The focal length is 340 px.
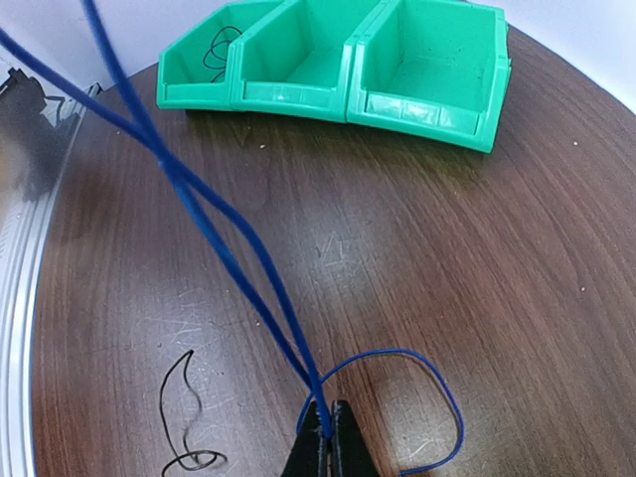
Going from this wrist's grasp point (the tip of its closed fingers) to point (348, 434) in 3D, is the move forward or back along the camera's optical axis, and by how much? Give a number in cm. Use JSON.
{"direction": "back", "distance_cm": 1.9}

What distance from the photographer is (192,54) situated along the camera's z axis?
357mm

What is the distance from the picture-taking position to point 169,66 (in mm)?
335

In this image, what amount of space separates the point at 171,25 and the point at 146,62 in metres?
0.087

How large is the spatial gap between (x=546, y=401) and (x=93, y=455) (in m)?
0.313

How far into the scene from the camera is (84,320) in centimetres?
24.0

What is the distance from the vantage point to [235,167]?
302 mm

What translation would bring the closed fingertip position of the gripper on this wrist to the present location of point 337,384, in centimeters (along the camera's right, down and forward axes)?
(0.7, 3.3, 9.5)

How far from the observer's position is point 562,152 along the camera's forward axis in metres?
0.248

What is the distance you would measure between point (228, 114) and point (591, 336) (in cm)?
39.6

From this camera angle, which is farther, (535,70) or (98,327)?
(535,70)

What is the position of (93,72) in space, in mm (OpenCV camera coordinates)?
(-461, -331, 514)

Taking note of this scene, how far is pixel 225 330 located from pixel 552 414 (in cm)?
21.8

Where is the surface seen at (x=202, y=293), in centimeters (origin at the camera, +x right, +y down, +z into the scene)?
(-8.9, 4.2, 23.5)

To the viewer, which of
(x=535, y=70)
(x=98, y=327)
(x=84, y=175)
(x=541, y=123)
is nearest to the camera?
(x=98, y=327)

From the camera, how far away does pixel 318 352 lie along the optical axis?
20.0cm

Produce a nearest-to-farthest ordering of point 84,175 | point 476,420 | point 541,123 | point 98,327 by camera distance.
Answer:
point 476,420, point 98,327, point 541,123, point 84,175

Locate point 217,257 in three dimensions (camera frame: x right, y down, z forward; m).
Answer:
(-0.081, 0.016, 0.251)

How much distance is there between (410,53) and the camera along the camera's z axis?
13.49 inches

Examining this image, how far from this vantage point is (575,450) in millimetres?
132

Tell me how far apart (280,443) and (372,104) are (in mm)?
250

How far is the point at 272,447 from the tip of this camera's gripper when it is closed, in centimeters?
11.0

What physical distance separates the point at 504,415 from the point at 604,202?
0.196m

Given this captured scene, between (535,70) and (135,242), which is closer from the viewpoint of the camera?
(135,242)

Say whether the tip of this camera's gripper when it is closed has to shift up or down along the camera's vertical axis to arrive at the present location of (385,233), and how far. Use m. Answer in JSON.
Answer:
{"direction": "up", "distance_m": 0.057}

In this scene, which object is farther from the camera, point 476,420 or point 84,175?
point 84,175

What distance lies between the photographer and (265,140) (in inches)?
12.41
